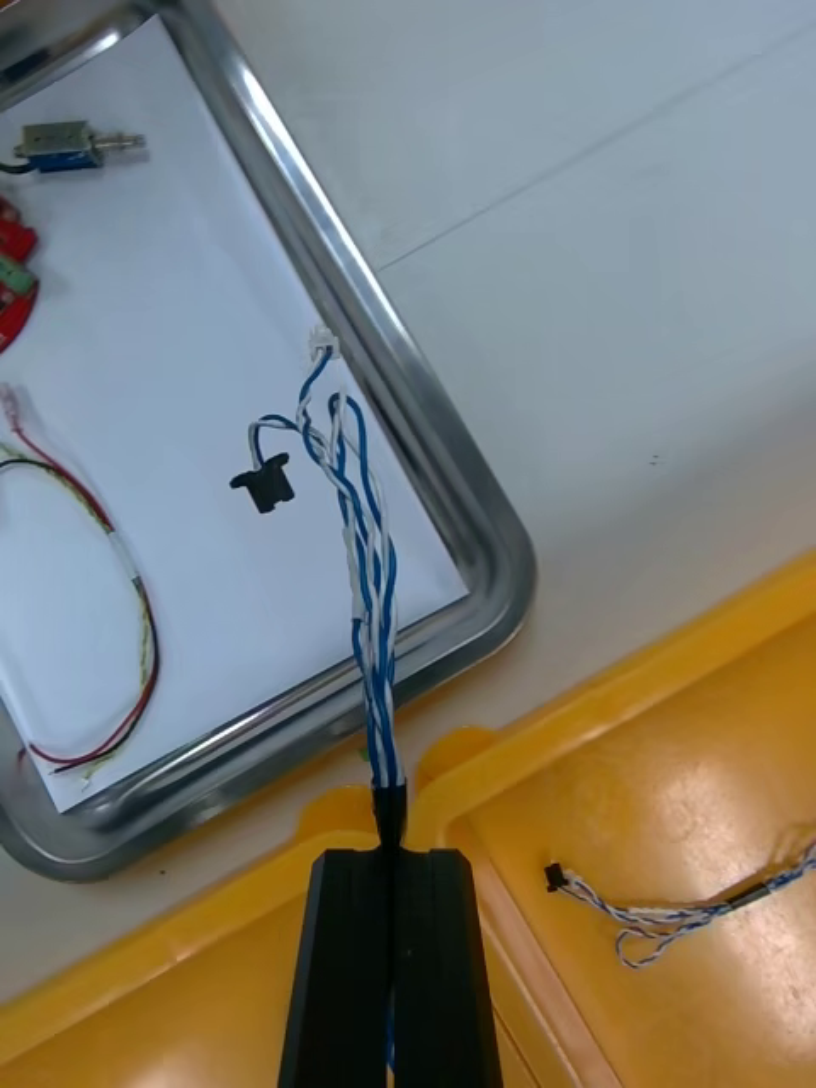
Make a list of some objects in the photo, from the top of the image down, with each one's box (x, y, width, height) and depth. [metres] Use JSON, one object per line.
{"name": "silver metal tray", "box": [0, 0, 536, 881], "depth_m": 0.294}
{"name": "white paper sheet", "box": [0, 20, 464, 791], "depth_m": 0.304}
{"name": "small metal solenoid", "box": [14, 121, 132, 52], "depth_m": 0.289}
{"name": "red black wire cable", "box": [0, 386, 162, 388], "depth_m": 0.304}
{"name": "yellow plastic tray", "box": [413, 556, 403, 532], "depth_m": 0.310}
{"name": "yellow plastic tray", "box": [0, 789, 536, 299], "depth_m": 0.309}

